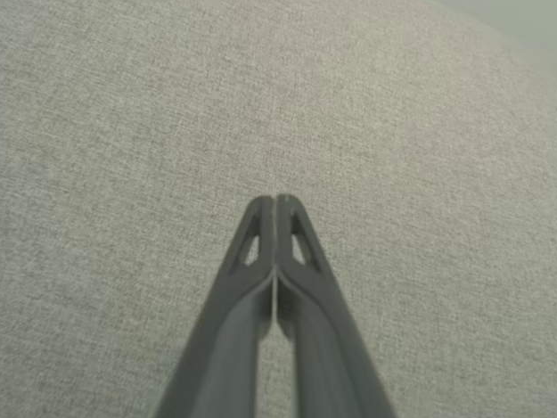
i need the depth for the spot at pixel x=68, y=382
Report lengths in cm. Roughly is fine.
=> 13 centimeters
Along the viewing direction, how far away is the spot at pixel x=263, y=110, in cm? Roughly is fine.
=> 21 centimeters
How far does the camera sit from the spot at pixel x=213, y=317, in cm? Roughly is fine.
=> 7 centimeters
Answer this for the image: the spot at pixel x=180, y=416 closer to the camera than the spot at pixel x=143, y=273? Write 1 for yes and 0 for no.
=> 1
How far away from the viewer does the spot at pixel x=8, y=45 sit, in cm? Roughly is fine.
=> 18 centimeters
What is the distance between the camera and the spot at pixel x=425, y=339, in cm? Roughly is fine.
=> 18 centimeters
